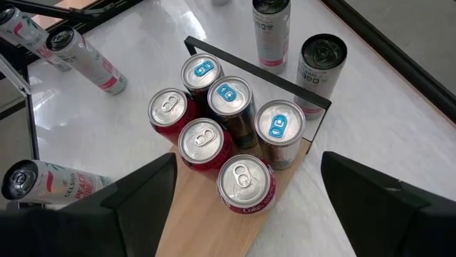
Query: Does the red canned beverage at (246, 180) surpass 3 centimetres in width? Reply YES or NO.
Result: YES
Query: What distance separates the can at (23, 31) from the red canned beverage at (246, 180) in centimetres? Tell me briefly.
Result: Around 57.9 centimetres.
Query: checking depth order, the red canned beverage at (246, 180) or the can at (23, 31) nearer the camera? Answer in a sentence.
Result: The red canned beverage is closest.
